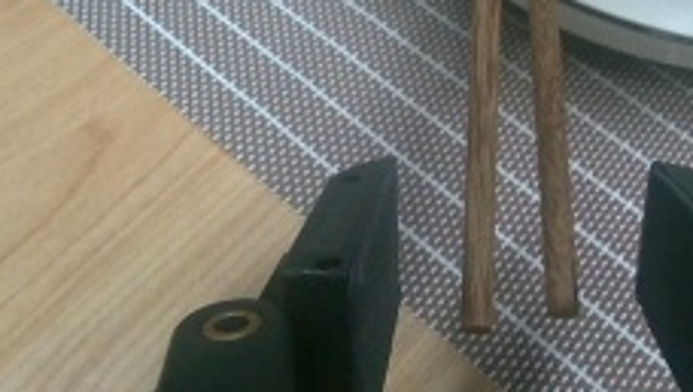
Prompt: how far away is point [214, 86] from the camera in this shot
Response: 16.3 centimeters.

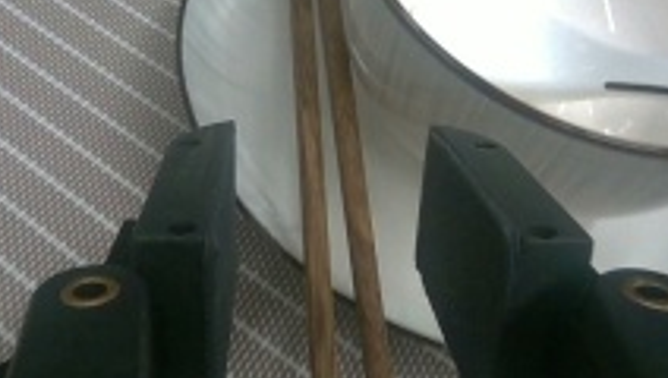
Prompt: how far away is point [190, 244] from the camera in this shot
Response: 7.3 centimeters.

